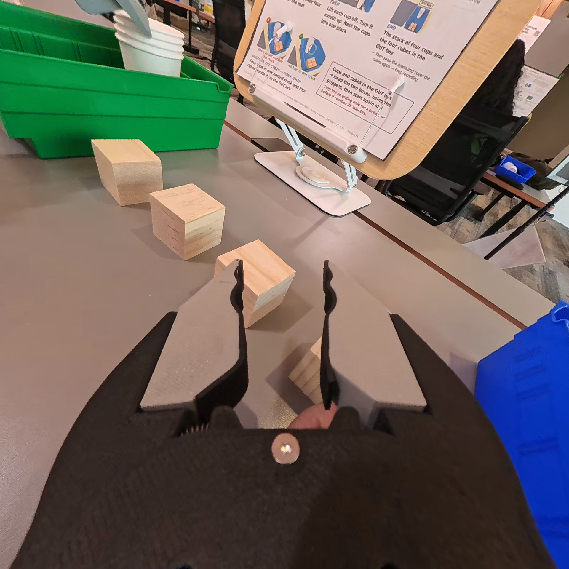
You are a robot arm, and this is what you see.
- the surface at [232, 51] compared to the instruction sheet located at [354, 61], nearer: the instruction sheet located at [354, 61]
- line length the instruction sheet located at [354, 61] to the cups located at [150, 52]: 28 centimeters
- distance between the blue bin located at [529, 431] and the surface at [84, 348]: 32 centimeters
- distance camera to the cups located at [150, 52]: 33 centimeters
- nearer to lens (the surface at [531, 379] / the blue bin located at [529, 431]): the blue bin located at [529, 431]
- distance from the surface at [191, 214] to the surface at [46, 443]: 19 centimeters
